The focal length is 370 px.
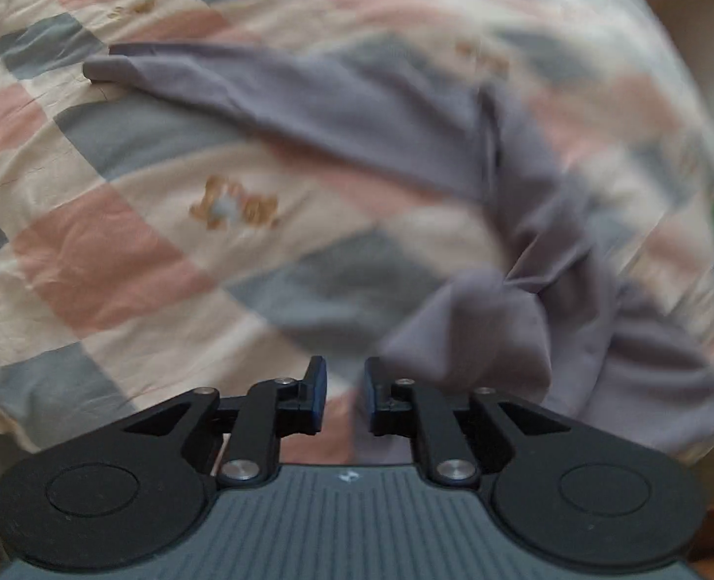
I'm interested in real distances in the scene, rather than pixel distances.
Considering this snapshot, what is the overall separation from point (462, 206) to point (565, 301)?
132mm

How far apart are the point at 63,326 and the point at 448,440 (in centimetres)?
31.5

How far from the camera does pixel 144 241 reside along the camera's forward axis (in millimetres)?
263

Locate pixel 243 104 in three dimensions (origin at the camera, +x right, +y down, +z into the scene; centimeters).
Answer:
(-10.8, -17.8, 30.9)

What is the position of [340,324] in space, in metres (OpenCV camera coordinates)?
(-0.013, 0.027, 0.287)

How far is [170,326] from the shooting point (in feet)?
0.861

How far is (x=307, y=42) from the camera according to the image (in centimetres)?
36.4

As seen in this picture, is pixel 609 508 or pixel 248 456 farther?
pixel 248 456

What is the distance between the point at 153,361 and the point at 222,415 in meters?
0.212

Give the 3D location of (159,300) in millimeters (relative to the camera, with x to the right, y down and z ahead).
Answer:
(-157, 10, 263)

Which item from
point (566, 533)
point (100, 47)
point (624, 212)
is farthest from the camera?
point (624, 212)

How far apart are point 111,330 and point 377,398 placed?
10.03 inches

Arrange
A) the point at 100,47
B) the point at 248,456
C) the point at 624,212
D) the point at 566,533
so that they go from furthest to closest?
the point at 624,212 → the point at 100,47 → the point at 248,456 → the point at 566,533

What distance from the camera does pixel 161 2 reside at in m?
0.315

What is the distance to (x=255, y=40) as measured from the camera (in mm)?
347

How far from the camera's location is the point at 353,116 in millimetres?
330

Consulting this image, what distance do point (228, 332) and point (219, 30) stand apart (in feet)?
1.156

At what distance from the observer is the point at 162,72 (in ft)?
0.979

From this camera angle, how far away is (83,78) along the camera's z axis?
0.289m

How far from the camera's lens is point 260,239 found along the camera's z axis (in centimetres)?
29.1

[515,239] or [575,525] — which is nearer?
[575,525]

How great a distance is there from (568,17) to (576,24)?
0.084 ft

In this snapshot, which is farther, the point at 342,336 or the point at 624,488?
the point at 342,336
